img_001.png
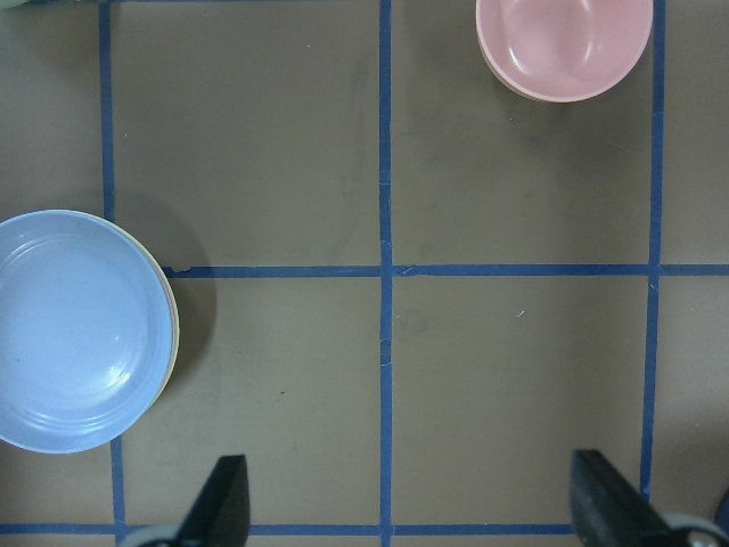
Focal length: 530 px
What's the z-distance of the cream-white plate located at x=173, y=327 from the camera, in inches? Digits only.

17.7

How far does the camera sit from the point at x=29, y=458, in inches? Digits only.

19.2

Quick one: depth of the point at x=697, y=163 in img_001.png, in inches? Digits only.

18.3

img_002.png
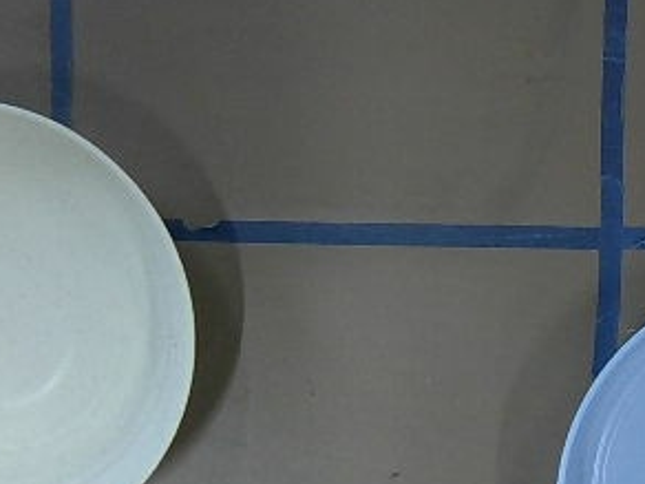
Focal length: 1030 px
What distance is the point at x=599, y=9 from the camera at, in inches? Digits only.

17.3

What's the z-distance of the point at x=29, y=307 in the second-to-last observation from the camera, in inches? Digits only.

18.5

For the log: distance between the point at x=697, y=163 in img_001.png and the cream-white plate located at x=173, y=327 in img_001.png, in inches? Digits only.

18.8

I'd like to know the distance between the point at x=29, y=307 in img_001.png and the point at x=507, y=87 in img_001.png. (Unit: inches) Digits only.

18.3

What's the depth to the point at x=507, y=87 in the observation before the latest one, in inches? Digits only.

18.2

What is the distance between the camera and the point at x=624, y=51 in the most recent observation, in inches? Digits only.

17.3

